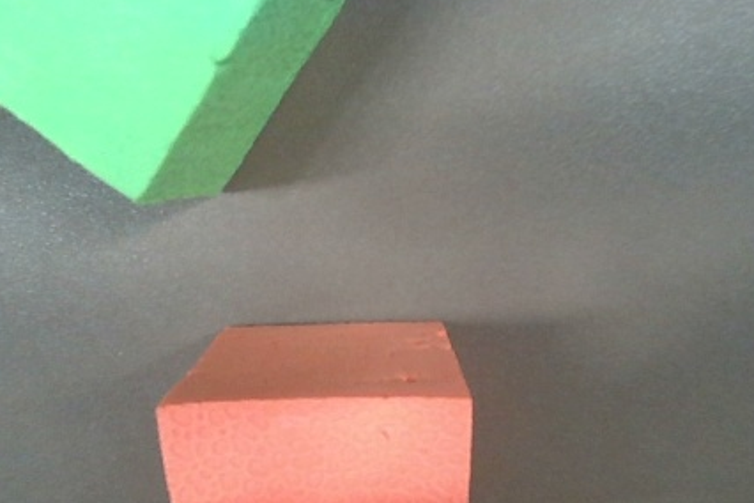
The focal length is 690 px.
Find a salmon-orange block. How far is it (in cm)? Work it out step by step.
Pixel: (317, 443)
Endpoints: (172, 502), (466, 497)
Size in the image = sqrt((466 - 172)**2 + (502 - 497)**2) = 294 px
Actual size ~ 5.7 cm
Distance = focal length * actual size / size in the image = 690 * 5.7 / 294 = 13.4 cm
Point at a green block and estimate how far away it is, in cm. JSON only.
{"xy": [144, 20], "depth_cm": 11.8}
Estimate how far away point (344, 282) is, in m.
0.19
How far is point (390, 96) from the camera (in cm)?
17.6
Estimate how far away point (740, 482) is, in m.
0.19
